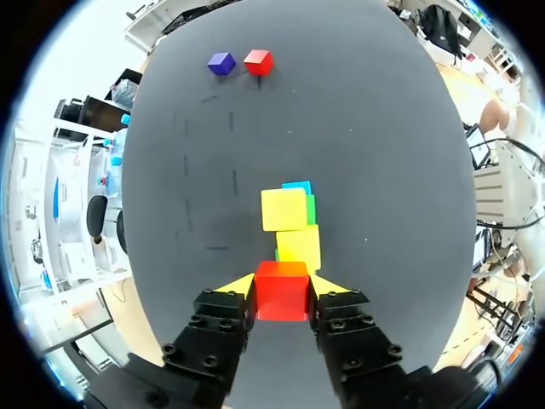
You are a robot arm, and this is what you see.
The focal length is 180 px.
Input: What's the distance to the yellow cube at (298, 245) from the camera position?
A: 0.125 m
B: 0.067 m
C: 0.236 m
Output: A: 0.125 m
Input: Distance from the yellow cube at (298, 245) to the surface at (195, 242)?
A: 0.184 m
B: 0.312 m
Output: A: 0.184 m
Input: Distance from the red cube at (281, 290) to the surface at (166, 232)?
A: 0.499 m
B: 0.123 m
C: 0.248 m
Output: C: 0.248 m
